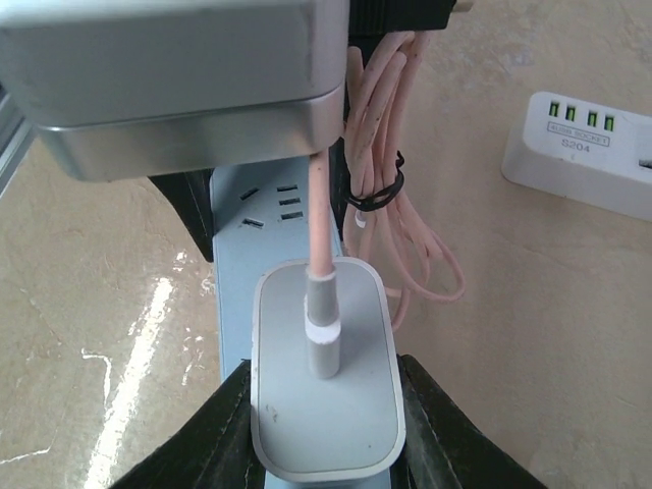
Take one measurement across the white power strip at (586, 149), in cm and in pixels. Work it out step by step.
Actual size ≈ 5.6 cm
Edge pixels: (575, 198), (597, 105)
Size in the image = √((597 − 575)² + (198 − 105)²) = 96 px
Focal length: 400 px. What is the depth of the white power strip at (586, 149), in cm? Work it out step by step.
Depth = focal length × actual size ÷ size in the image = 400 × 5.6 ÷ 96 = 23.3 cm
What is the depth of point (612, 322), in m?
0.211
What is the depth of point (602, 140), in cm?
22.3
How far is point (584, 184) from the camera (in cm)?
22.8
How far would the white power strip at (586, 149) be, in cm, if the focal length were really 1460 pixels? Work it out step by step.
Depth = focal length × actual size ÷ size in the image = 1460 × 5.6 ÷ 96 = 85.2 cm
